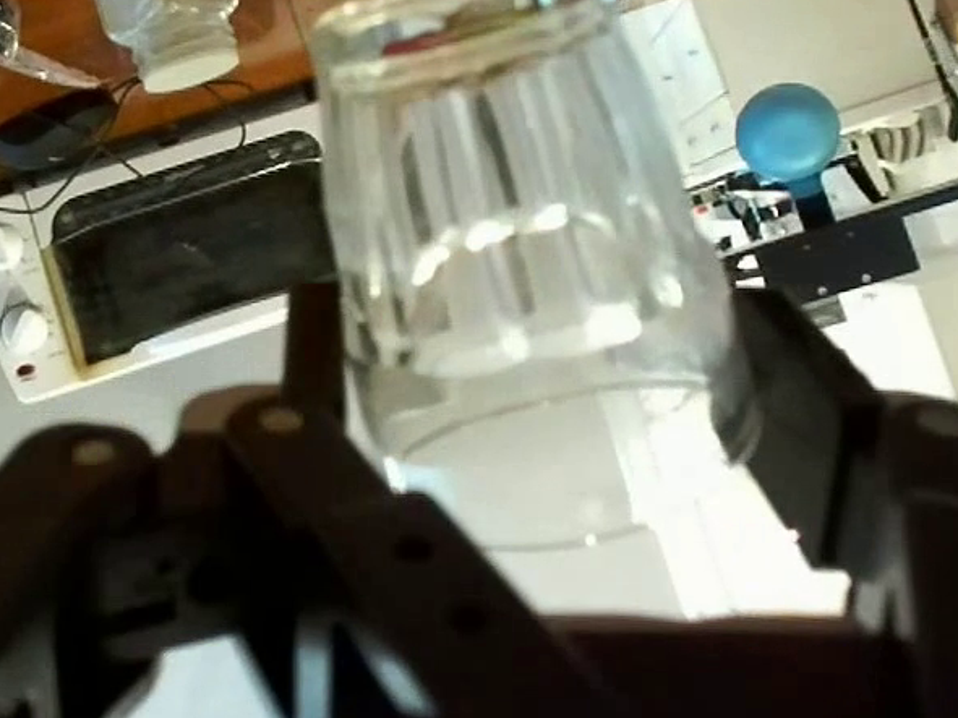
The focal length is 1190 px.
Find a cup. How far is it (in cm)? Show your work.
Position in the image: (545, 362)
Opposite edges: (345, 315), (689, 201)
Size in the image = √((689 - 345)² + (315 - 201)²) = 362 px
True size ≈ 4.4 cm
Distance from the camera = focal length × true size / size in the image = 1190 × 4.4 / 362 = 14.5 cm
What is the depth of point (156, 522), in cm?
11.4
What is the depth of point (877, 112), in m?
3.17
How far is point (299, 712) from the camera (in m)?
0.11
